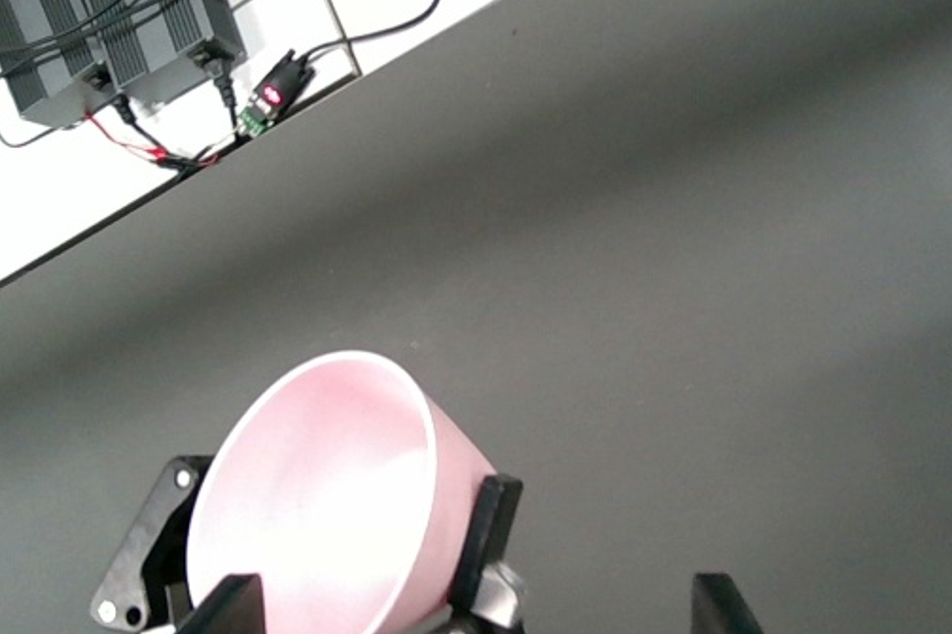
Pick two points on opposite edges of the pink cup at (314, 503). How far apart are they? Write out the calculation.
Actual size ≈ 7.4 cm
Opposite edges: (237, 426), (426, 614)
Size in pixels = √((426 - 237)² + (614 - 426)²) = 267 px
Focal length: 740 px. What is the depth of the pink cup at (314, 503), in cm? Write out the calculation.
Depth = focal length · actual size / size in pixels = 740 · 7.4 / 267 = 20.5 cm
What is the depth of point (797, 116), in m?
0.58
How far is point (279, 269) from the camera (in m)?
0.71
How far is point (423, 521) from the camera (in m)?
0.17
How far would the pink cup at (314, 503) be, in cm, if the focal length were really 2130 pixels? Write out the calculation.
Depth = focal length · actual size / size in pixels = 2130 · 7.4 / 267 = 59.0 cm
